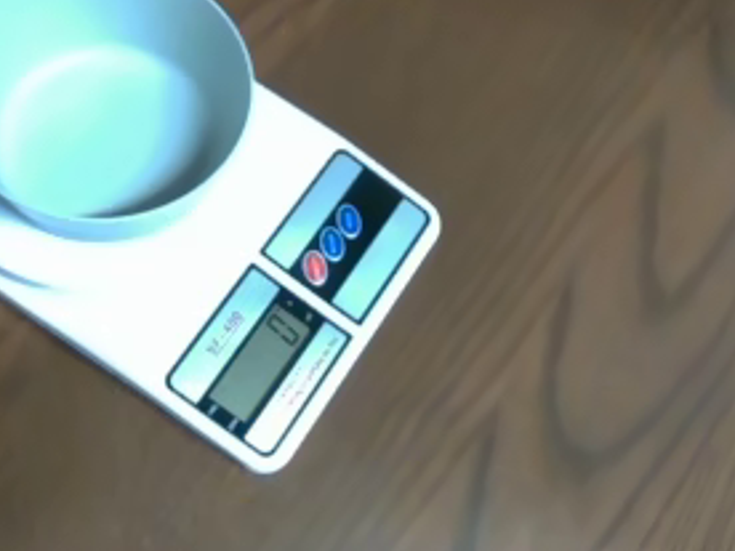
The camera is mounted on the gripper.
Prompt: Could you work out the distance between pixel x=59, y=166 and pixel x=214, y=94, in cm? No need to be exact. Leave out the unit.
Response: 7

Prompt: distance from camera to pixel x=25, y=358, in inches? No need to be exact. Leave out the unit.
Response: 14

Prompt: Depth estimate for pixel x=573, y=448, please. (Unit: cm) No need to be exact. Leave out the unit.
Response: 40

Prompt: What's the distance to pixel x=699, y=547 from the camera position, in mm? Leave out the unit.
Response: 397

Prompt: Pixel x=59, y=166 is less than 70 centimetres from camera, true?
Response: Yes

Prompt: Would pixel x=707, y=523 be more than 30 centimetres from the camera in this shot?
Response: Yes

